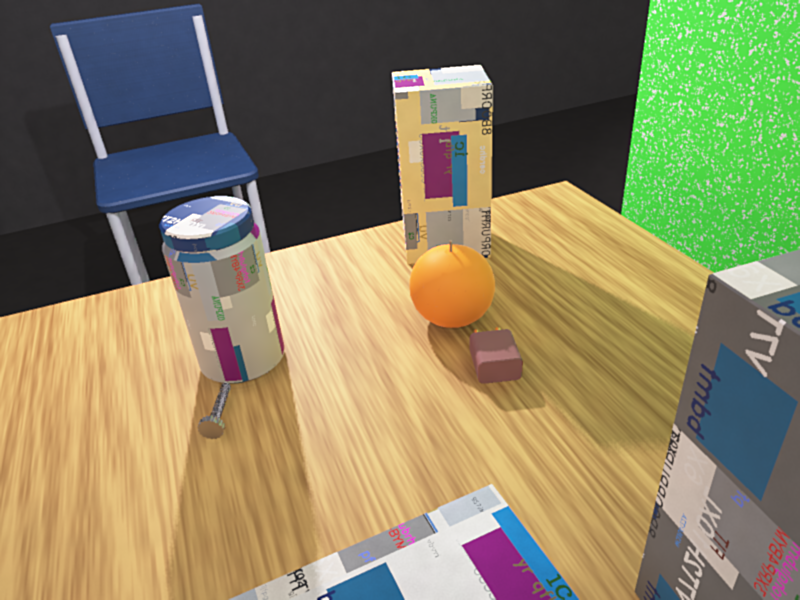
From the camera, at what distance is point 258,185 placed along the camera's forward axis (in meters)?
2.903

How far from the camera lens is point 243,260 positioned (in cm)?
47.1

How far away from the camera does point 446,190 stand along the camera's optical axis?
2.046 ft

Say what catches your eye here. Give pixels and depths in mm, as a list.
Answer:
- jar (223, 288): 472 mm
- bolt (213, 422): 467 mm

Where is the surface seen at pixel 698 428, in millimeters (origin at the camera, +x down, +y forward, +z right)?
(54, 268, 125)

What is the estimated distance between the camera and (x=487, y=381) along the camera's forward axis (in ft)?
1.658

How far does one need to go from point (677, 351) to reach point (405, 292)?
24.8 centimetres

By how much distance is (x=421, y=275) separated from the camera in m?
0.541

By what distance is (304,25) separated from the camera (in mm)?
2731

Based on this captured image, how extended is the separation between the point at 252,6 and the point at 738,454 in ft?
9.111

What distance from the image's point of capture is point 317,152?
303.5 cm

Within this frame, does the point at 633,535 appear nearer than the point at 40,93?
Yes

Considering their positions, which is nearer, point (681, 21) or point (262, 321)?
point (262, 321)

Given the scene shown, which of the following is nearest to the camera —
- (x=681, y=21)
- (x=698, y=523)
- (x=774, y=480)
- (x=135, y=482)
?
(x=774, y=480)

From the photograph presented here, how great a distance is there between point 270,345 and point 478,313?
0.577 ft

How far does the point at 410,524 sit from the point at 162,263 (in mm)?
2163

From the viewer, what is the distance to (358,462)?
449mm

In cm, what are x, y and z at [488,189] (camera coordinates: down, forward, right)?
(-10.8, 62.5, 8.6)
